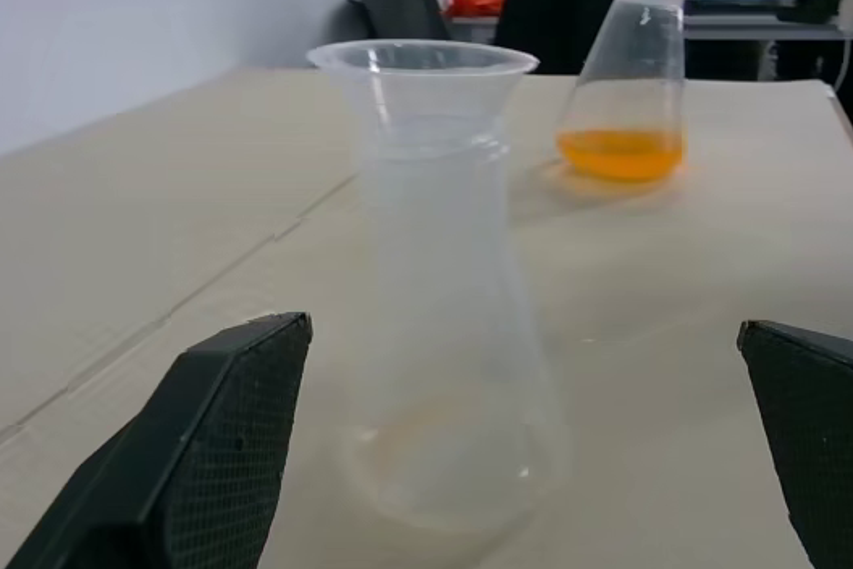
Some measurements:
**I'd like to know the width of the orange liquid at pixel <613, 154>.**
4 cm

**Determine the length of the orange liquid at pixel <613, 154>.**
8 cm

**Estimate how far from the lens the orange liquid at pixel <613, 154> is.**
44 cm

